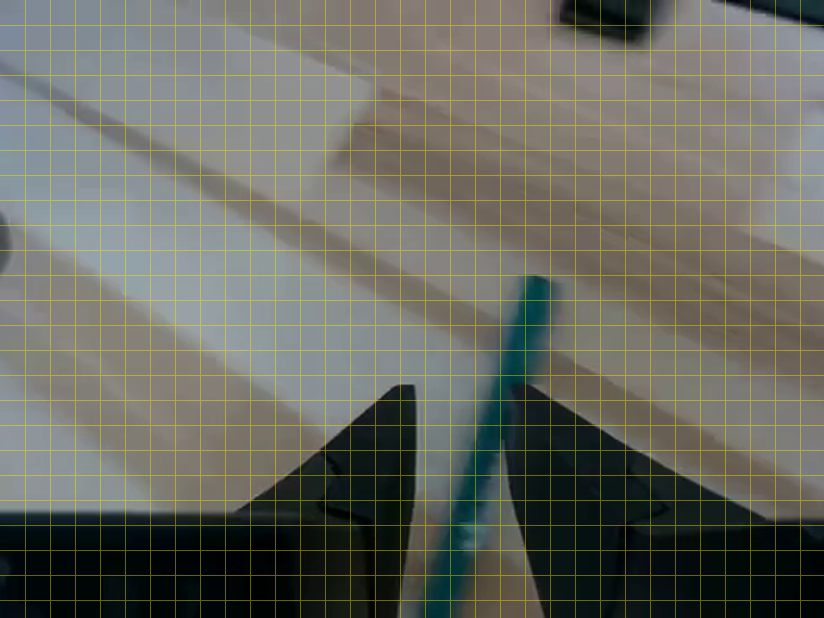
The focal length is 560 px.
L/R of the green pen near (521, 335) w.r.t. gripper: right
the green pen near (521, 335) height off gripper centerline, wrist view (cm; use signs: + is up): 1
